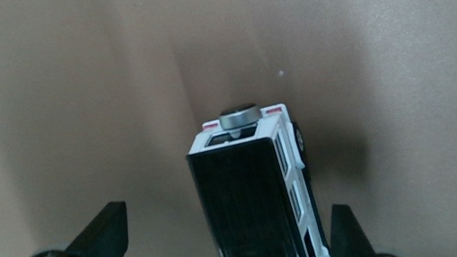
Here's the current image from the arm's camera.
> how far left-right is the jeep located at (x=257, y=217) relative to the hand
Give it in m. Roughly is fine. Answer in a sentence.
Compared with the fingertips, the jeep located at (x=257, y=217) sits off to the side by 0.01 metres to the right.
